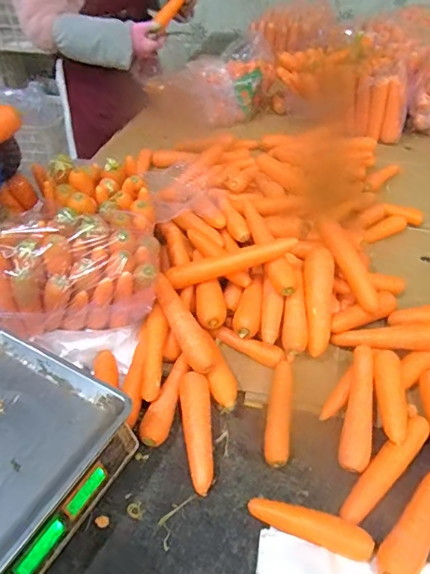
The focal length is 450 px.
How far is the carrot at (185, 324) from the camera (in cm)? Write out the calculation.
Endpoints: (159, 273), (210, 371)
True size ≈ 16.2 cm
Size in pixels = √((210 - 159)² + (371 - 273)²) = 110 px
Distance from the camera = focal length × true size / size in pixels = 450 × 16.2 / 110 = 66.3 cm
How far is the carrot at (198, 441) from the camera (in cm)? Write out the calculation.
Endpoints: (192, 371), (203, 496)
True size ≈ 17.0 cm
Size in pixels = √((203 - 192)² + (496 - 371)²) = 125 px
Distance from the camera = focal length × true size / size in pixels = 450 × 17.0 / 125 = 61.2 cm
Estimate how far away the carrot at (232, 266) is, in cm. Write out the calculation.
Endpoints: (168, 279), (296, 244)
True size ≈ 21.1 cm
Size in pixels = √((296 - 168)² + (279 - 244)²) = 133 px
Distance from the camera = focal length × true size / size in pixels = 450 × 21.1 / 133 = 71.4 cm
